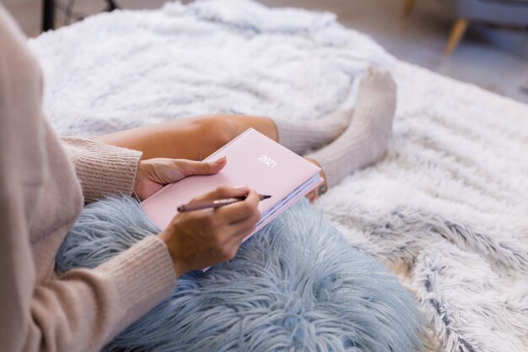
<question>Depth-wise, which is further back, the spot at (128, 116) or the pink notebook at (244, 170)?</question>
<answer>The spot at (128, 116)</answer>
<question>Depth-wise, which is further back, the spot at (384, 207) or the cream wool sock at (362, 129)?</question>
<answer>The cream wool sock at (362, 129)</answer>
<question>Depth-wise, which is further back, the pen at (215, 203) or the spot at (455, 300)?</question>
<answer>The spot at (455, 300)</answer>
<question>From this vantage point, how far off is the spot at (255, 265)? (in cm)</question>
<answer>91.3 cm</answer>
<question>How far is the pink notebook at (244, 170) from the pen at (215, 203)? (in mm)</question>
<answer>156 mm</answer>
